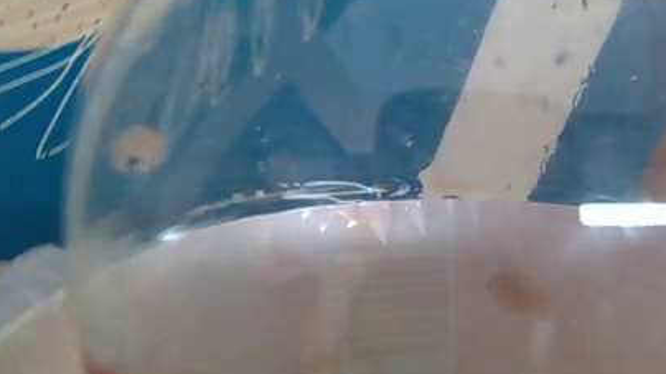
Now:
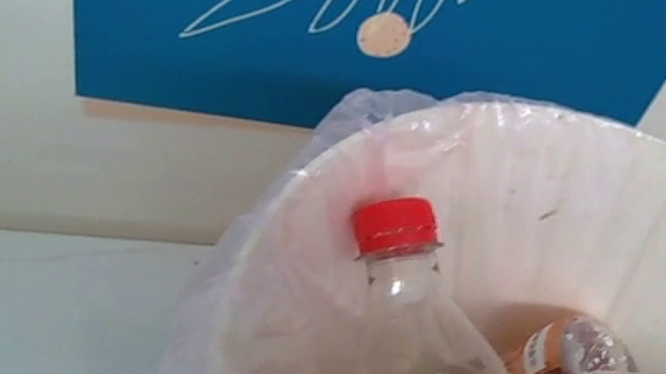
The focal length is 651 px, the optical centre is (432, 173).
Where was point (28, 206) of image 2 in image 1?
out of view
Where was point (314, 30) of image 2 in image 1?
[41, 155]
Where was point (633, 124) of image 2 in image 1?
[416, 196]
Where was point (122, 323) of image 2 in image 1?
out of view
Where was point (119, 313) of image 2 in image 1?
out of view
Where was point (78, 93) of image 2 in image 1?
out of view
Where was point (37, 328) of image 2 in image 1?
out of view
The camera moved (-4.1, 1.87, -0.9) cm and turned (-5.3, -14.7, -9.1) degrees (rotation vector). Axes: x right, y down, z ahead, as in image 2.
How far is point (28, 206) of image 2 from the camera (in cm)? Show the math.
Same point in image 1: out of view, so can't triangulate
Depth by eye ≈ 47.8 cm
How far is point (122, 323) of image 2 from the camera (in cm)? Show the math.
Same point in image 1: out of view, so can't triangulate
Depth by eye ≈ 45.4 cm
